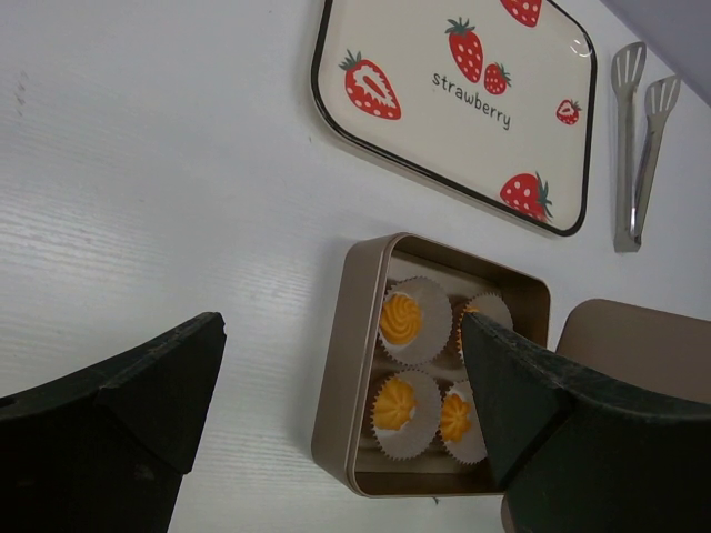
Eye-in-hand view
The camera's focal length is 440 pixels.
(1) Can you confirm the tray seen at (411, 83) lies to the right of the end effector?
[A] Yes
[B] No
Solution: [A] Yes
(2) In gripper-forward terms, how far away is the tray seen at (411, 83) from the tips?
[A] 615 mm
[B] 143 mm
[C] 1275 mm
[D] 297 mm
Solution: [D] 297 mm
